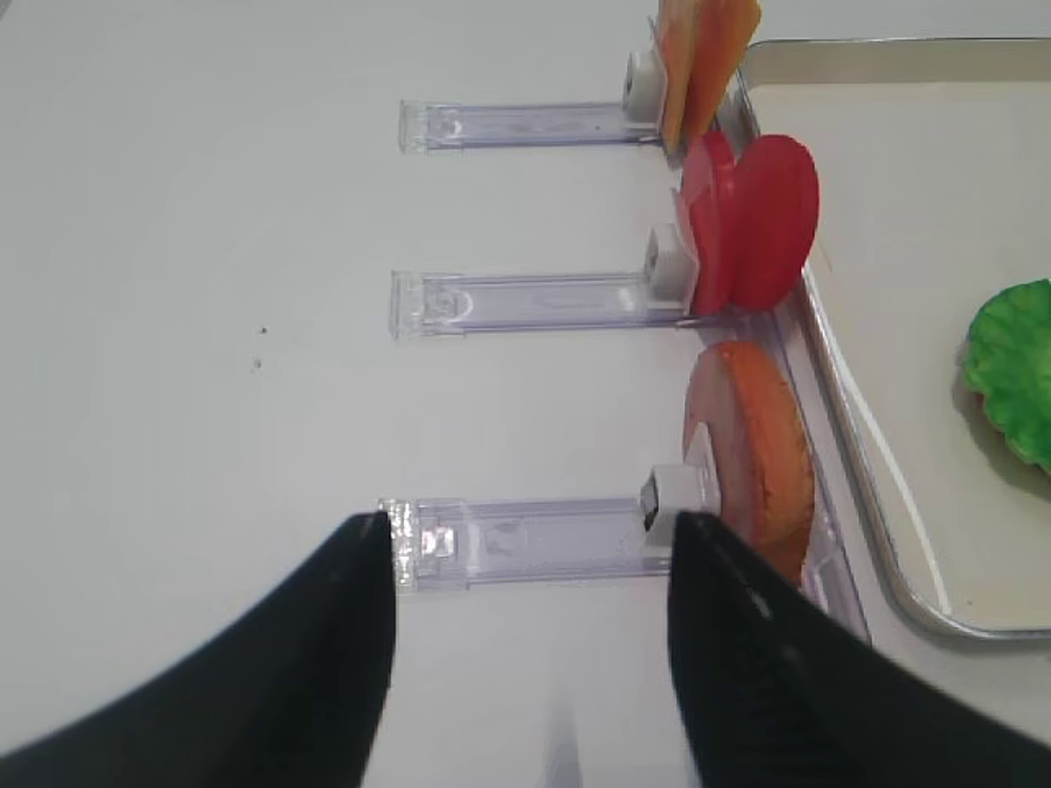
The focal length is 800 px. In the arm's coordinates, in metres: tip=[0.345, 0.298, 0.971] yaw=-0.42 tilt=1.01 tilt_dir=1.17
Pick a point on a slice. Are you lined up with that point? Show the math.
Slice: at (739, 393)
Spot straight below the gripper: (545, 777)
Gap right in the image ≈ 0.065 m
Gap up in the image ≈ 0.094 m
Image right, in the arm's axes = (cos(yaw), sin(yaw)) = (cos(-0.42), sin(-0.42)) = (0.913, -0.408)
Image up, in the arm's axes = (-sin(yaw), cos(yaw)) = (0.408, 0.913)
Move = gap right · image right + gap up · image up = 0.065 · (0.913, -0.408) + 0.094 · (0.408, 0.913) = (0.098, 0.059) m
New position = tip + move = (0.345, 0.298) + (0.098, 0.059) = (0.443, 0.357) m
Length of the move = √(0.098² + 0.059²) = 0.114 m
Lined up (within 0.02 m)? 0.114 ≥ 0.02, so no
